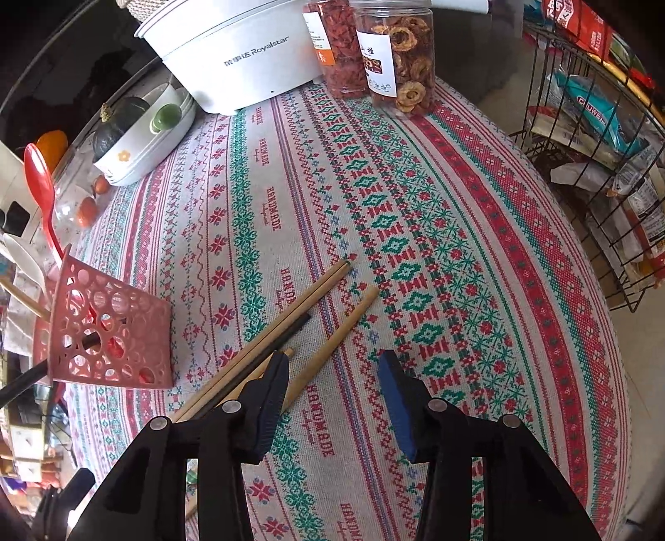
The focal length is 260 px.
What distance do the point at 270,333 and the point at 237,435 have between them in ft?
0.245

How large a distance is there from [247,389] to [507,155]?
220 millimetres

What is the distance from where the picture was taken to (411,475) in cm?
10.1

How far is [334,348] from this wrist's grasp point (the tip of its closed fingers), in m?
0.008

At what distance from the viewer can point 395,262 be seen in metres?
0.138

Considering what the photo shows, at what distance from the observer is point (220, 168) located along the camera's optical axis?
0.202 m

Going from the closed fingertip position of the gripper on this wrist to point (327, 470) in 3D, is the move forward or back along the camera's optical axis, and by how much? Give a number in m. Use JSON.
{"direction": "back", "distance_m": 0.018}

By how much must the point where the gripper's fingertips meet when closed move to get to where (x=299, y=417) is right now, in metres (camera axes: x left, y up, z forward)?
(0.020, -0.030, -0.005)

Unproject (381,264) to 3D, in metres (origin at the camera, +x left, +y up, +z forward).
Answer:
(-0.026, 0.015, 0.140)

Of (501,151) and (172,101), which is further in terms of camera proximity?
(172,101)

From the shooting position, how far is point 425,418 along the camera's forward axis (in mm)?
72

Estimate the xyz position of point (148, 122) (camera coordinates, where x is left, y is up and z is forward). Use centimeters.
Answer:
(21.2, 19.4, 18.5)

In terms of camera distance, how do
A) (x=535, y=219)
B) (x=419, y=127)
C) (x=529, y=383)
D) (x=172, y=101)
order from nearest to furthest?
1. (x=529, y=383)
2. (x=535, y=219)
3. (x=419, y=127)
4. (x=172, y=101)

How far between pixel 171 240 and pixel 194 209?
0.034 m

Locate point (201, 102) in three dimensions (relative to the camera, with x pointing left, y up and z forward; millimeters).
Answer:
(160, 229, 215)

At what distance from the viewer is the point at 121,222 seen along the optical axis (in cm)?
22.9

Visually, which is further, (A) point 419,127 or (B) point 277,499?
(A) point 419,127

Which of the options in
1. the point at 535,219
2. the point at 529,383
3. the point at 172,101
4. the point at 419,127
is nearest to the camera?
the point at 529,383

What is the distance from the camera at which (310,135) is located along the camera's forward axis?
18.6cm

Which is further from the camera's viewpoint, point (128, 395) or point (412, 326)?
point (128, 395)

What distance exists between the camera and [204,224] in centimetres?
18.4

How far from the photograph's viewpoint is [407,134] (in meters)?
0.165

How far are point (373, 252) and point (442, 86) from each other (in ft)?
0.672

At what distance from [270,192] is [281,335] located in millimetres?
106

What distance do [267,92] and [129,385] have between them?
0.282 m

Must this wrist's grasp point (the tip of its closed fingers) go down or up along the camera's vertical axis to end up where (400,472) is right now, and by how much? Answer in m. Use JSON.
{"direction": "down", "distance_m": 0.054}

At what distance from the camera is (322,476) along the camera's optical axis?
11.0 centimetres
